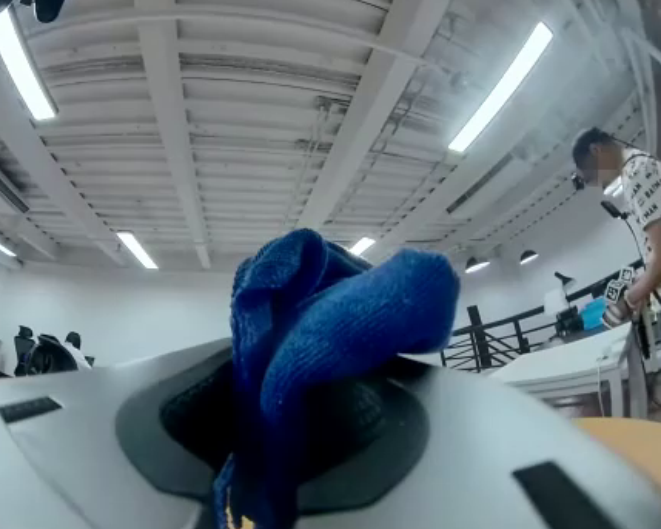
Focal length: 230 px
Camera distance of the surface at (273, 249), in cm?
It's 8.8 cm away.
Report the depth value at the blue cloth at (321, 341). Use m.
Its depth is about 0.076 m.
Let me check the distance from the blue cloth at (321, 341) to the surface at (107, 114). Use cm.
Close to 247.7 cm.
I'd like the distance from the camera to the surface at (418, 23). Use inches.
35.4 in, roughly.
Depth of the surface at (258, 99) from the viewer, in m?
It's roughly 1.468 m from the lens.
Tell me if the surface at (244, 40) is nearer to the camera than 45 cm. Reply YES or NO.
NO
